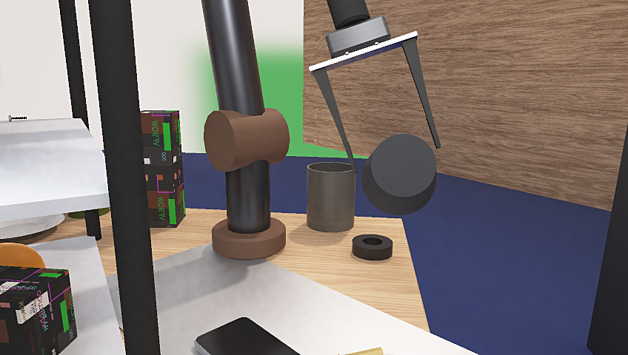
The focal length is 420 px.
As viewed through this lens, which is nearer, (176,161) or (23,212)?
(23,212)

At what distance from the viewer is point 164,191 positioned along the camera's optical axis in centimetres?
77.2

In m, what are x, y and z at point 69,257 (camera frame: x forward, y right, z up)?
(0.636, -0.368, -0.121)

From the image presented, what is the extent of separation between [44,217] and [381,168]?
2.325ft

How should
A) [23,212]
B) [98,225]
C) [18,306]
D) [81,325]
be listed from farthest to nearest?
[98,225] > [81,325] > [18,306] > [23,212]

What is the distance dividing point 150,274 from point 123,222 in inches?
1.59

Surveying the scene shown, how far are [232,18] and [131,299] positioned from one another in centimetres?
47.0

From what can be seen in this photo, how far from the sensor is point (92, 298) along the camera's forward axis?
0.522 meters

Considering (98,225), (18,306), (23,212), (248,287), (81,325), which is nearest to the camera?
(23,212)

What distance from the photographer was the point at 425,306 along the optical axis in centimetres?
178.2

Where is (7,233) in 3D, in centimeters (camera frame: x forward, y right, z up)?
(74.3, -53.8, -9.8)

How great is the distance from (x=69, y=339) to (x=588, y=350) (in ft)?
5.560

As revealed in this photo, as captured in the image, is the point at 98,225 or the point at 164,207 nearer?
the point at 98,225

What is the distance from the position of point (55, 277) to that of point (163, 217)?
1.233 ft

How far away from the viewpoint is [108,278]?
587mm

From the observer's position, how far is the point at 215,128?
24.84 inches

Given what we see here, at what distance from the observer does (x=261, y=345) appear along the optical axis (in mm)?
432

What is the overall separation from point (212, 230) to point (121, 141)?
453mm

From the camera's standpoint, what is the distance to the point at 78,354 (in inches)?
16.44

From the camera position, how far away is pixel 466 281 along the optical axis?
6.580ft

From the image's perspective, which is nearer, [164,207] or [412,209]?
[412,209]

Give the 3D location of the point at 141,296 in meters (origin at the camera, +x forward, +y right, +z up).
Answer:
(0.268, -0.109, -0.076)

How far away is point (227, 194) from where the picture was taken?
663 millimetres
